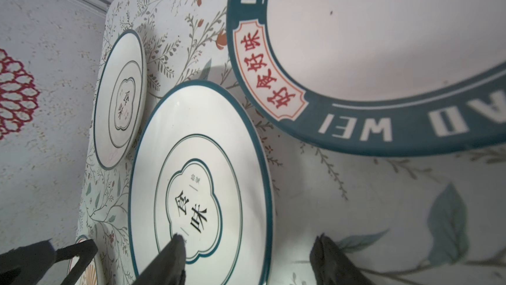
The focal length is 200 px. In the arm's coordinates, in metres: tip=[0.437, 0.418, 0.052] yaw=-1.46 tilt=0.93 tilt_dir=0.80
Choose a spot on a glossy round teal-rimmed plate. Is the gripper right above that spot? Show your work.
Glossy round teal-rimmed plate: pixel (383, 60)
Spot straight below the gripper: (270, 242)
Offset right in the image ≈ 0.058 m
Offset up in the image ≈ 0.082 m
Image right, in the arm's axes = (cos(yaw), sin(yaw)) = (cos(-1.46), sin(-1.46)) = (0.111, -0.994)
Image up, in the arm's axes = (-sin(yaw), cos(yaw)) = (0.994, 0.111)
Move = offset right · image right + offset up · image up = 0.058 · (0.111, -0.994) + 0.082 · (0.994, 0.111) = (0.088, -0.049) m
New position = tip + move = (0.437, 0.418) + (0.088, -0.049) = (0.525, 0.369) m
Length of the move = √(0.088² + (-0.049)²) = 0.101 m
Lined up (within 0.02 m)? 0.101 ≥ 0.02, so no
